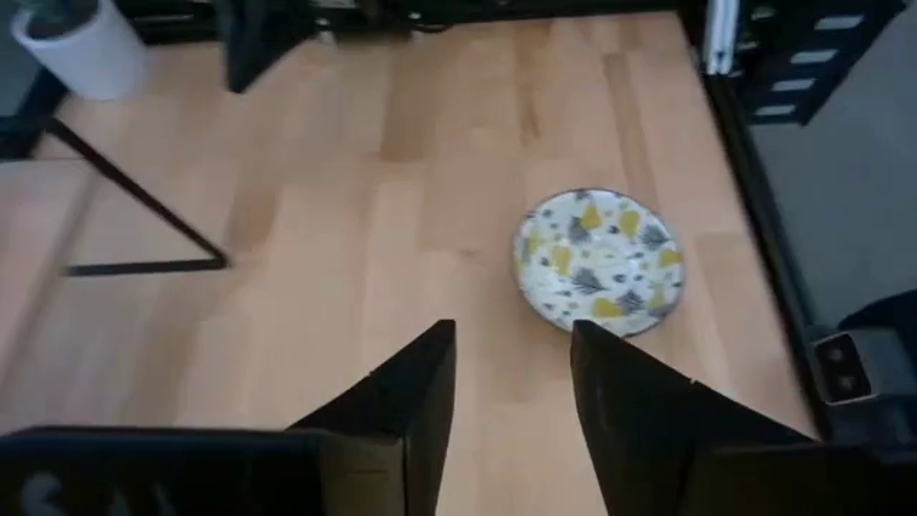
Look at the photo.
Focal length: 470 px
The forward distance from the fingertips along the approach axis to the patterned bowl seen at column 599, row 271 is 10.2 inches.
The side of the gripper that the patterned bowl is on is the right.
